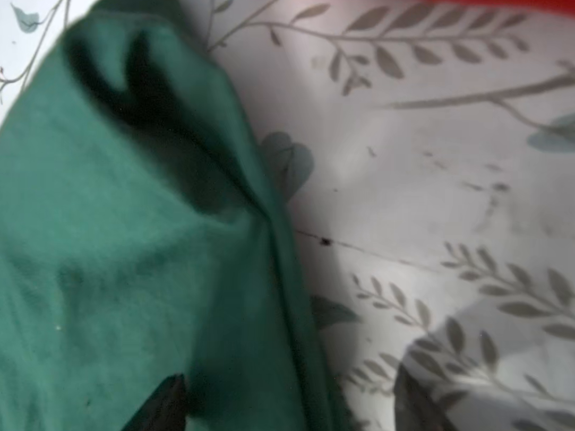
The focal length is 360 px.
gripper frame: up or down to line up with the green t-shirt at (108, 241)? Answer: up
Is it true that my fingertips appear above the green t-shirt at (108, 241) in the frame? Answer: no
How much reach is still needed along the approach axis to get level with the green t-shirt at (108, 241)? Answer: 0.033 metres
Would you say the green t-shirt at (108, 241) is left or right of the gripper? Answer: left
